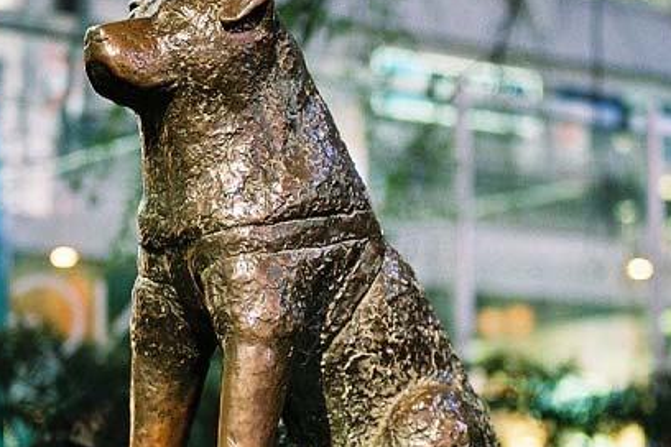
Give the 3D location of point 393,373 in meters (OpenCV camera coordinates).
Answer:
(0.09, 0.23, 2.55)

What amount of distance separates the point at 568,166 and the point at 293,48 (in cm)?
622

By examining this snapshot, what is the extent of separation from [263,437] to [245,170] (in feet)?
1.25

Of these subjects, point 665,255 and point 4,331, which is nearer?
point 4,331

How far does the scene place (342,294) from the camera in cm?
250

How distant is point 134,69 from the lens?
236 cm

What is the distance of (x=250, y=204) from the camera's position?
2392 mm

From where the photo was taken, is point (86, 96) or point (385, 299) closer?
point (385, 299)

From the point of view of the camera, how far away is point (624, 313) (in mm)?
8683

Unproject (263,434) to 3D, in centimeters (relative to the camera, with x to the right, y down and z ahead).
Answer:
(-10, 29, 233)

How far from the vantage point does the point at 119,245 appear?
634cm

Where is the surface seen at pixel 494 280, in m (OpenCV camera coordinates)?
(0.79, 0.28, 8.42)

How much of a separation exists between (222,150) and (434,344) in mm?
480

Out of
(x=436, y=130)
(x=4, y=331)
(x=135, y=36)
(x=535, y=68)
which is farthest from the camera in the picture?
(x=535, y=68)

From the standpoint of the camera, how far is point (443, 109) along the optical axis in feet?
26.5

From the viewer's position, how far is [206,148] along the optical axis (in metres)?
2.41

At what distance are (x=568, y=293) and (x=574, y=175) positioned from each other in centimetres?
62

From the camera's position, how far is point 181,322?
8.19 ft

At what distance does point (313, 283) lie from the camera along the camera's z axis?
8.01 feet

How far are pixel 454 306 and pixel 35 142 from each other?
7.81ft

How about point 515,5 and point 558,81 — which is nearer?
point 515,5

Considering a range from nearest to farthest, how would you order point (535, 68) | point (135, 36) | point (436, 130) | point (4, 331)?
point (135, 36) → point (4, 331) → point (436, 130) → point (535, 68)

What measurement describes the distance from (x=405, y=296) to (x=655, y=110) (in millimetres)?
6258
